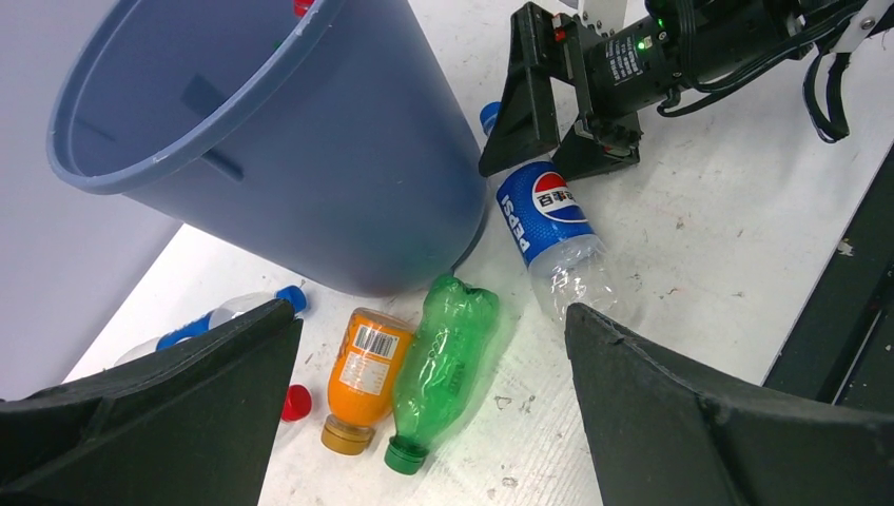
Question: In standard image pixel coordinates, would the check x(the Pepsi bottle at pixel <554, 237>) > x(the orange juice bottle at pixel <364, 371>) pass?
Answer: yes

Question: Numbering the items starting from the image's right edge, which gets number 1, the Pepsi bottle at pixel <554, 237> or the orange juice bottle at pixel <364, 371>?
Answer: the Pepsi bottle

